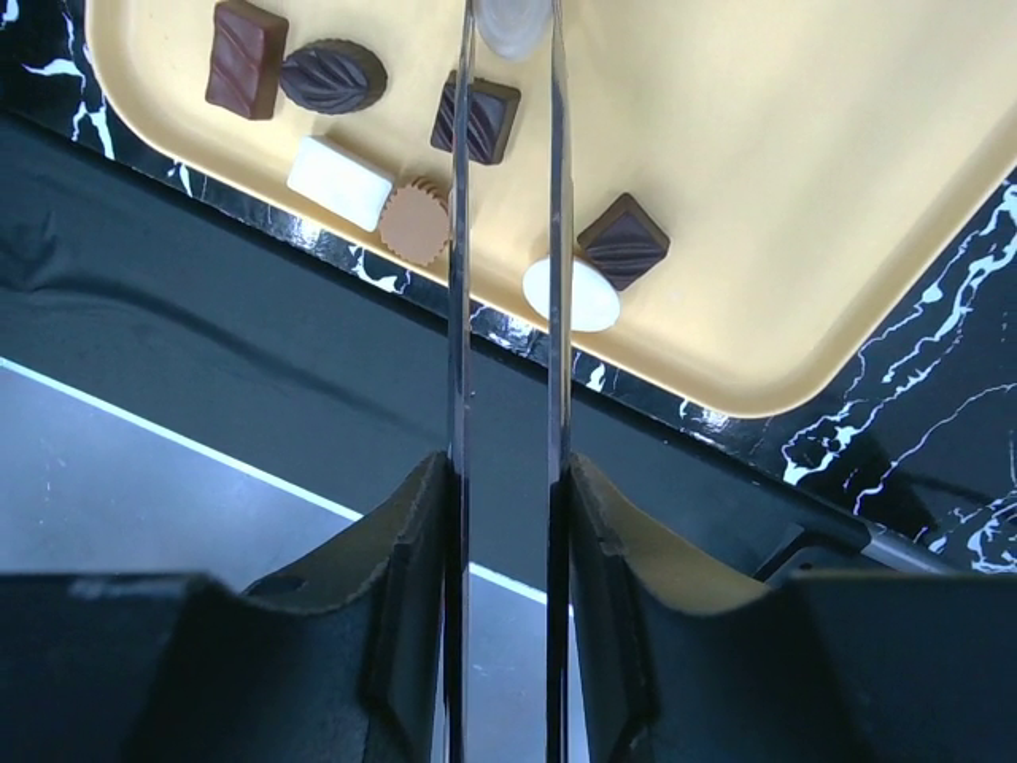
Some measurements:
Toward the dark square chocolate seen at x=496, y=102: must the dark ridged chocolate seen at x=334, y=78 shift left or right in the frame?
1. left
2. right

2

Compared with 0.4 inches, is the dark ridged chocolate seen at x=334, y=78 wider?
1. Yes
2. No

1

